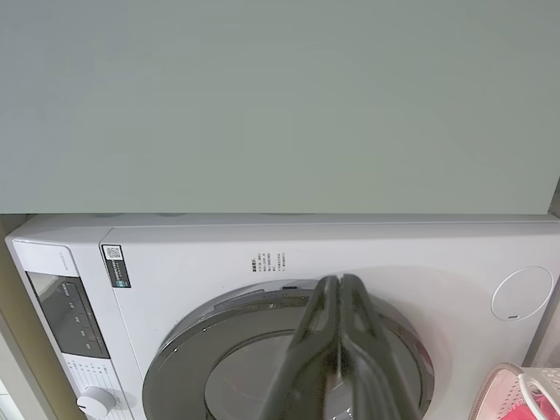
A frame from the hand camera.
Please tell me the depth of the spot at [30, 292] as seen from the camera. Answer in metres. 0.581
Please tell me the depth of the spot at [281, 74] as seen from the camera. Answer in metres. 0.452
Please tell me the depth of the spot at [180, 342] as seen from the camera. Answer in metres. 0.526
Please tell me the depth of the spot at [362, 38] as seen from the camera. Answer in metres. 0.435
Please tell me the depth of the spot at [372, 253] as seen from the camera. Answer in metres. 0.518
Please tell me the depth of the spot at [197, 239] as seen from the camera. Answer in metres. 0.520
